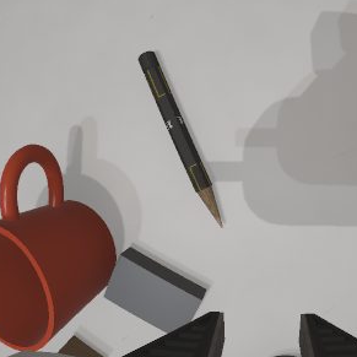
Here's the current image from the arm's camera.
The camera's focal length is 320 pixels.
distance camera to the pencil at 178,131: 18.1 cm
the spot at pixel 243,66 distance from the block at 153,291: 14.2 cm
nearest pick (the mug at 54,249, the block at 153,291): the mug
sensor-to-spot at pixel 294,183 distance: 17.7 cm
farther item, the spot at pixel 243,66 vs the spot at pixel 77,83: the spot at pixel 77,83
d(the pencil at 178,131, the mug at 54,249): 9.1 cm
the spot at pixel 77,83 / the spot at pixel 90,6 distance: 5.5 cm
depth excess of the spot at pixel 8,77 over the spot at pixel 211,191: 4.0 cm
